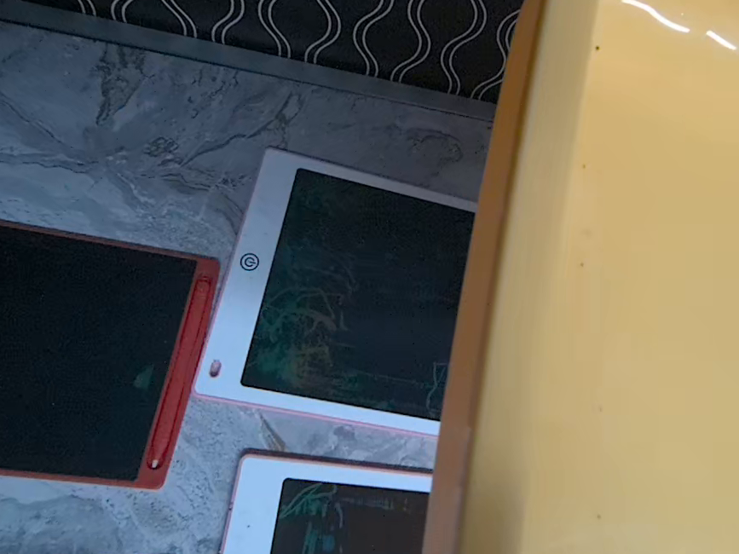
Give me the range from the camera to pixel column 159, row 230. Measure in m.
Depth: 0.440m.
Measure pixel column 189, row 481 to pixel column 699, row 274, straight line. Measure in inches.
Approximately 12.6in.
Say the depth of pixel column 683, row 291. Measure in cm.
Maybe 13.7cm.
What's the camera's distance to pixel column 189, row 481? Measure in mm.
Maybe 370mm.
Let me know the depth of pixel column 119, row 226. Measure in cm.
I'd estimate 43.9cm.
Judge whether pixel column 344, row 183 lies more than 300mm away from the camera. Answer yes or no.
yes
